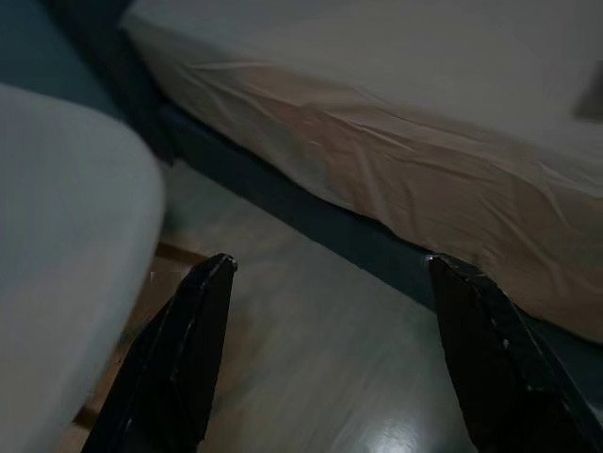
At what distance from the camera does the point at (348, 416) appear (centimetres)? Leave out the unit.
69.9
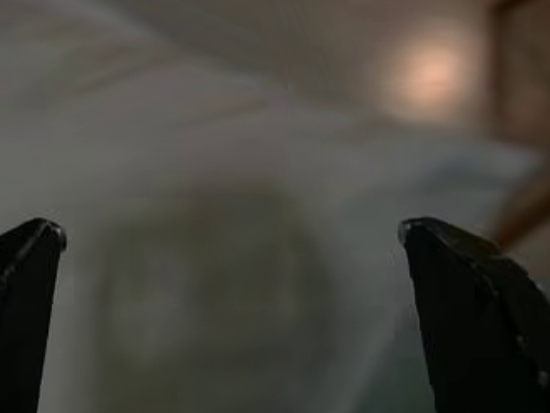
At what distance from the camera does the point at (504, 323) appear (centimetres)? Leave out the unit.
8.7
